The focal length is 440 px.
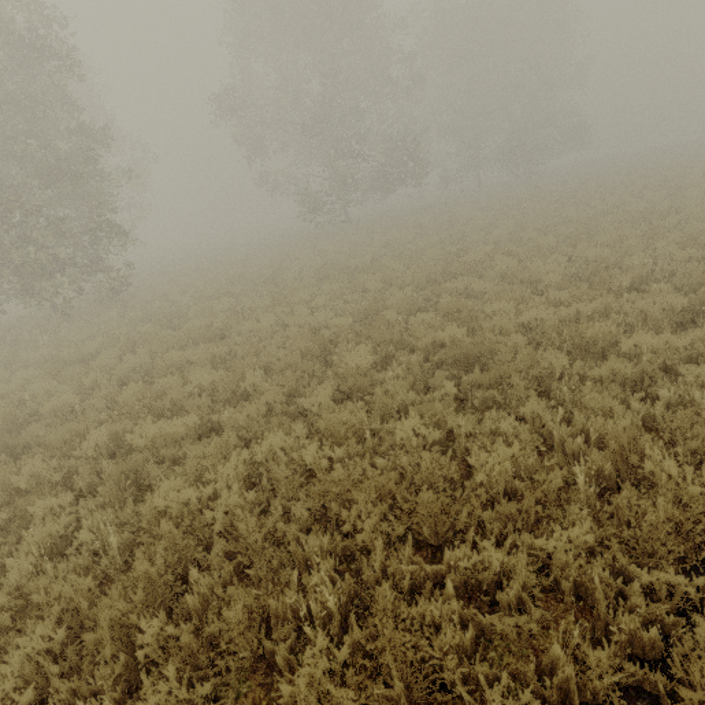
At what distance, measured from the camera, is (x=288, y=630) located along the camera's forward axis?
11.5 feet

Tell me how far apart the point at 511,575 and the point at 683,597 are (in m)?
1.29

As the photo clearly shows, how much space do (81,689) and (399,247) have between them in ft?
57.0

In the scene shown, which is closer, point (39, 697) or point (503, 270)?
point (39, 697)

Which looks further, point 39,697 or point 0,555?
point 0,555

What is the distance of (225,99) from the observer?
2877cm

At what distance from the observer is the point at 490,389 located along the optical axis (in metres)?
6.47

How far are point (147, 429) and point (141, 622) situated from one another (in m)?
3.51

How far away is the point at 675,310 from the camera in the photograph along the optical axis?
24.2ft

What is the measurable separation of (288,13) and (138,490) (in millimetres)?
28247

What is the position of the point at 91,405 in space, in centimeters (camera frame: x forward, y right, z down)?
(872, -511, 106)

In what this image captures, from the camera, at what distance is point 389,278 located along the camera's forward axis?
12958mm

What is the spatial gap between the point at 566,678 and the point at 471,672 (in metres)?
0.61

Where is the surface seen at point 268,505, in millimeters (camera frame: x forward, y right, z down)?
(5370, -1023, 1896)

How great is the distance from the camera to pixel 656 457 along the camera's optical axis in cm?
379

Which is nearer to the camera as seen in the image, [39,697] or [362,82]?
[39,697]

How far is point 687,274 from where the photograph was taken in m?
8.57

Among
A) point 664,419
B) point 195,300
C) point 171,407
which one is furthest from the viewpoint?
point 195,300

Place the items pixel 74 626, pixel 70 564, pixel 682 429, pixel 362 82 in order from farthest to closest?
1. pixel 362 82
2. pixel 70 564
3. pixel 682 429
4. pixel 74 626

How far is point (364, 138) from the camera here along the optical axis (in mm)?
29262

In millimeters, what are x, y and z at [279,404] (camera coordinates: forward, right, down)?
(7369, -1209, 883)
